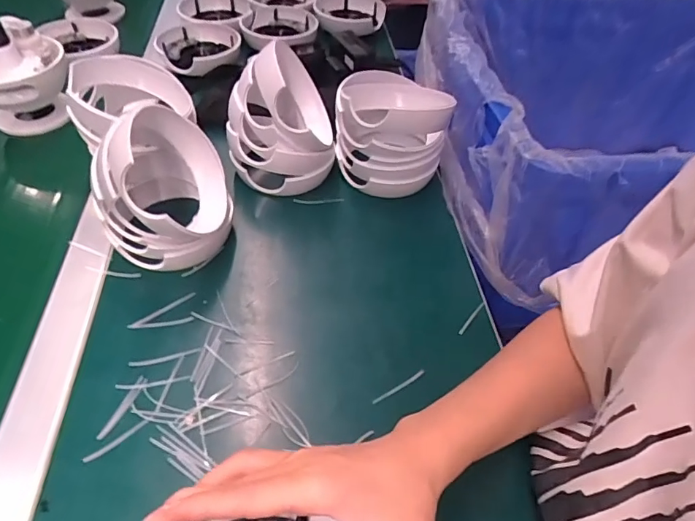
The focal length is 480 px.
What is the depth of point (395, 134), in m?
0.461
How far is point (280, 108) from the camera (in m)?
0.451
